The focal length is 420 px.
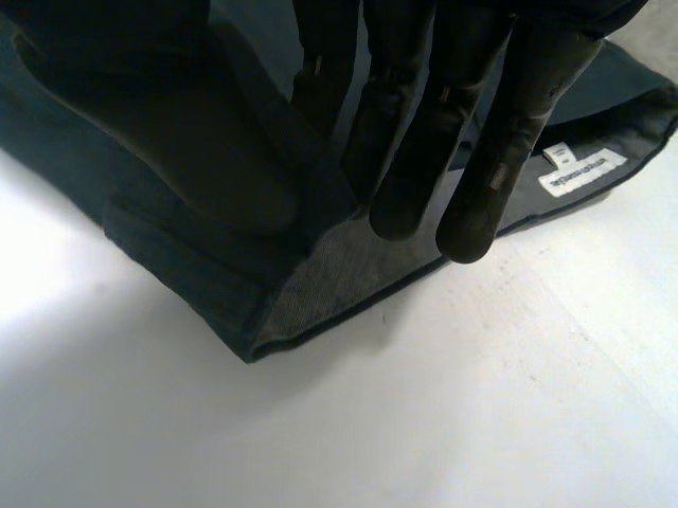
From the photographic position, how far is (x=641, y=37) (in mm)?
569

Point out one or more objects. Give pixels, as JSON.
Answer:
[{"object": "white label", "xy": [582, 173]}]
